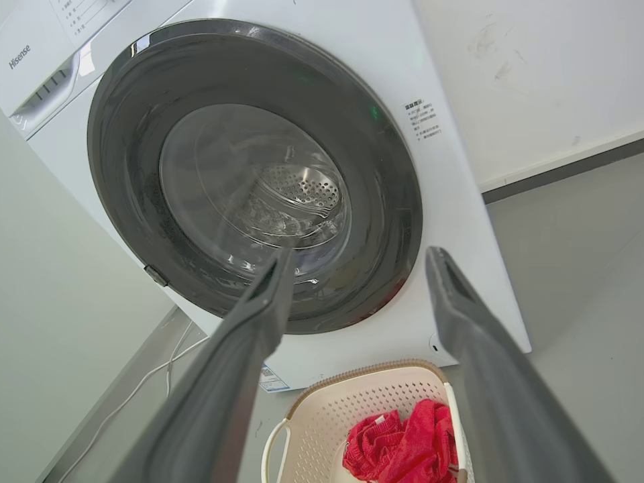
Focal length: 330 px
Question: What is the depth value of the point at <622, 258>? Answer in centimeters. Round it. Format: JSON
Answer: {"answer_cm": 63}

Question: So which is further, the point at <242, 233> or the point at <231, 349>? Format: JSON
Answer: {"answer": "point at <242, 233>"}

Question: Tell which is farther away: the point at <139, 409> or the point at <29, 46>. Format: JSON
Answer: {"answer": "point at <139, 409>"}

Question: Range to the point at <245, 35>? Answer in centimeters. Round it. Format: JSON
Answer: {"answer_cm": 34}

